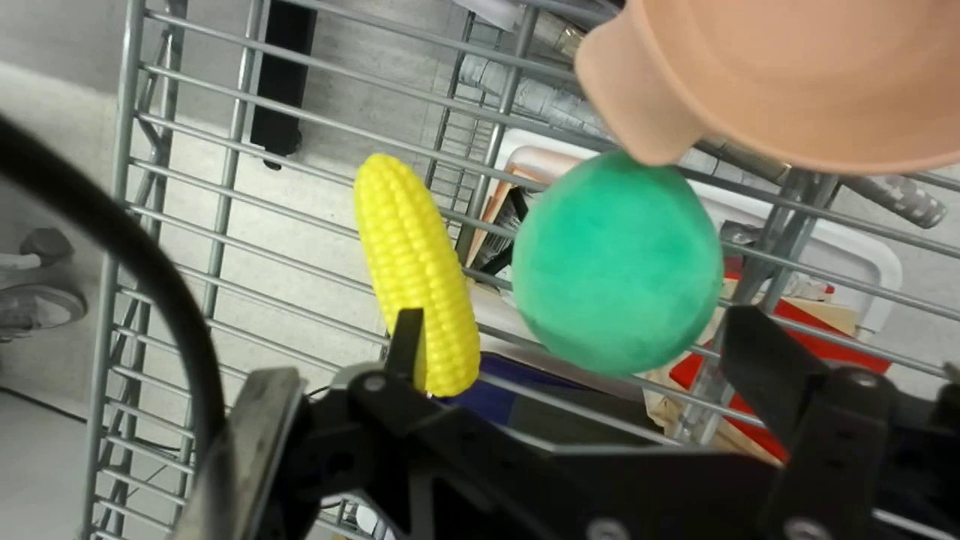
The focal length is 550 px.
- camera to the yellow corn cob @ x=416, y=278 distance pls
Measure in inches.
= 7.6
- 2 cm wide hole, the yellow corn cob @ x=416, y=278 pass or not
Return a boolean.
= false
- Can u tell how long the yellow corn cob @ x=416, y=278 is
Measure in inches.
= 3.7
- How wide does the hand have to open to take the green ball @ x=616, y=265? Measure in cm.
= 6.6
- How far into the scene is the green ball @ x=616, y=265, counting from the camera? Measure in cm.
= 16.2
